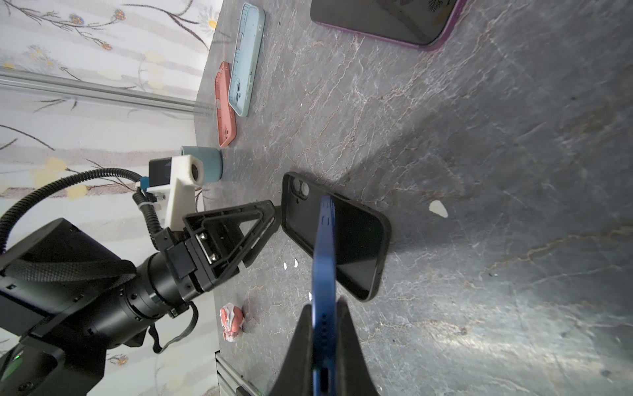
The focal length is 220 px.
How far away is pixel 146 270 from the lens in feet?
0.719

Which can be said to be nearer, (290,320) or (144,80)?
(290,320)

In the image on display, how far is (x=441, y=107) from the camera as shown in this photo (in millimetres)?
140

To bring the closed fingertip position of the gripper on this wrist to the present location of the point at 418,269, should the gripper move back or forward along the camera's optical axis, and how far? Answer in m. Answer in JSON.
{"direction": "forward", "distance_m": 0.061}

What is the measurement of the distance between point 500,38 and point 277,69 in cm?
24.7

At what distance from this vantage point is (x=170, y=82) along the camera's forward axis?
26.39 inches

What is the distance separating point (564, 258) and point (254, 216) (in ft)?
0.742

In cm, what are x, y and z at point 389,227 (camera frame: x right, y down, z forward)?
(5.0, 2.7, 17.1)

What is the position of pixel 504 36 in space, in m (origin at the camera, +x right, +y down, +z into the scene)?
(0.092, -0.073, 0.114)

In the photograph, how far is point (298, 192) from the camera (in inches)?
10.46

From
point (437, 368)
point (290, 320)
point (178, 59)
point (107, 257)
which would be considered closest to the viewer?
point (437, 368)

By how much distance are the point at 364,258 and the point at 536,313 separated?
10.6 cm

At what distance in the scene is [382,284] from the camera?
179mm

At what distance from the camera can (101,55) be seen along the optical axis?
0.555 metres

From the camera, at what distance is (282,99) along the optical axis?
28.8cm

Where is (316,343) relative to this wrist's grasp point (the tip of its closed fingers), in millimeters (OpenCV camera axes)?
(-2, -4, -23)

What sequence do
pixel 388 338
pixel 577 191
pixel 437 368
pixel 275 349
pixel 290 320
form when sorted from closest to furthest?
pixel 577 191 < pixel 437 368 < pixel 388 338 < pixel 290 320 < pixel 275 349

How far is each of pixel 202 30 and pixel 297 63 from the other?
1.514 ft

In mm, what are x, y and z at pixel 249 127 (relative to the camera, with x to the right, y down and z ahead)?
(-126, -98, 375)

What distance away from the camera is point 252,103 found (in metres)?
0.364

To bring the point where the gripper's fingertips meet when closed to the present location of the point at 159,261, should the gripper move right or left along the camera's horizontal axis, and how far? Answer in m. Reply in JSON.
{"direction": "left", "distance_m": 0.165}

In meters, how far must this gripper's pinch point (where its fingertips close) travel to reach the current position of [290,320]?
0.236

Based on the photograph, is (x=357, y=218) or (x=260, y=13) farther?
(x=260, y=13)

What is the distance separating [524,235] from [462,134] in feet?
0.193

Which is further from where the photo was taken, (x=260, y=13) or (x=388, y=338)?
(x=260, y=13)

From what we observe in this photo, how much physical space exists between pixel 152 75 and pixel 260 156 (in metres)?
0.548

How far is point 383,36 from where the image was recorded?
161 mm
